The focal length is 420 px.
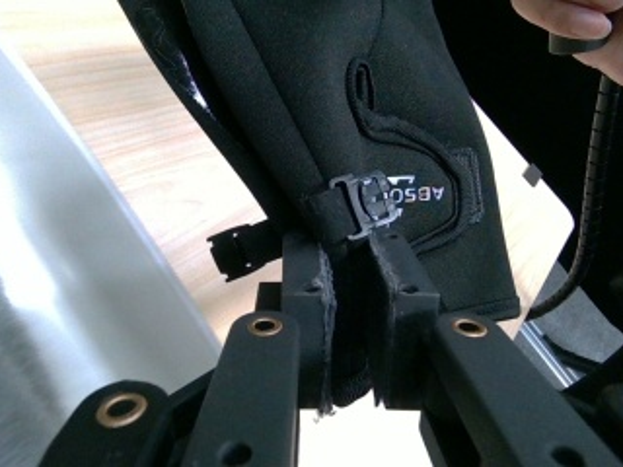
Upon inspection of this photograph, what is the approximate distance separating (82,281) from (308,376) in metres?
0.174

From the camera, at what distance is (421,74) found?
5.22 inches

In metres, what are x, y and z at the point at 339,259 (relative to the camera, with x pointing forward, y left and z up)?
(0.096, -0.006, -0.006)

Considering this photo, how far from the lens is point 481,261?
0.141 m

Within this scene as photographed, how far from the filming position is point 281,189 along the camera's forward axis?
97mm

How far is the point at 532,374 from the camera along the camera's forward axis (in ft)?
0.202

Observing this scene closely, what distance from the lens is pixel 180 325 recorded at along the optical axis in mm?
158

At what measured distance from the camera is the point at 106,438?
0.165 ft

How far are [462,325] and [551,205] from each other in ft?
1.785

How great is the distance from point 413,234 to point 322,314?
0.175ft

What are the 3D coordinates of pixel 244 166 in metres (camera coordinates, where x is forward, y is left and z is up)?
(0.096, 0.015, 0.015)

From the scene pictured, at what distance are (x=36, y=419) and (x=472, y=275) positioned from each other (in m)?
0.195

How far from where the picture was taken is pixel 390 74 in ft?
0.409

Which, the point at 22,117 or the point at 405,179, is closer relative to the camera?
the point at 405,179

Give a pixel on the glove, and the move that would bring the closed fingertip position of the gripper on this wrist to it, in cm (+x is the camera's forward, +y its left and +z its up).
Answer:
(329, 107), offset (-1.7, 0.3, 3.6)

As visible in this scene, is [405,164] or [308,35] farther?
[405,164]

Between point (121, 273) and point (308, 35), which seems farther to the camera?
point (121, 273)

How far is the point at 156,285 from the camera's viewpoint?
0.518 feet
